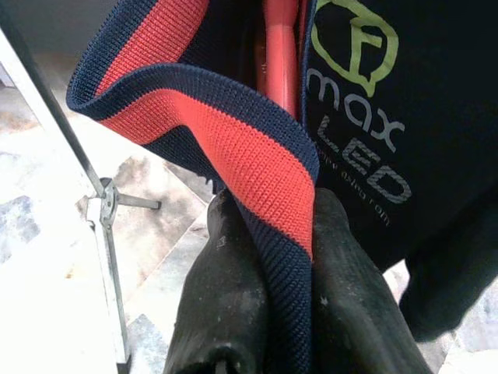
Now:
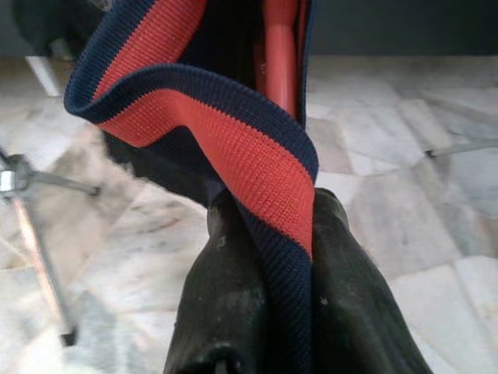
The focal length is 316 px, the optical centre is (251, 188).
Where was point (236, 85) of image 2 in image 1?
on the gripper
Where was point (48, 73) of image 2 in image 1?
hidden
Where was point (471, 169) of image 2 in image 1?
out of view
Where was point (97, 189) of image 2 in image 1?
[159, 204]
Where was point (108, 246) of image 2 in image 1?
[166, 268]
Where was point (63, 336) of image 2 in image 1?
[120, 366]
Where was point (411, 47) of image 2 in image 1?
out of view
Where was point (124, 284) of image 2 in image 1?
hidden
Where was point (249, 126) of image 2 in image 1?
moved
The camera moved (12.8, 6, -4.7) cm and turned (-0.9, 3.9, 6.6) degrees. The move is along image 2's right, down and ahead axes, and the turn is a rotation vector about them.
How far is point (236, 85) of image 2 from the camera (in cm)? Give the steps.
Match in image 1: it moves with the camera, so can't triangulate
Depth by eye ≈ 5.4 cm
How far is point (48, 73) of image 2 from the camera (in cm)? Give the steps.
Match in image 1: hidden, so can't triangulate
Depth by eye ≈ 104.4 cm
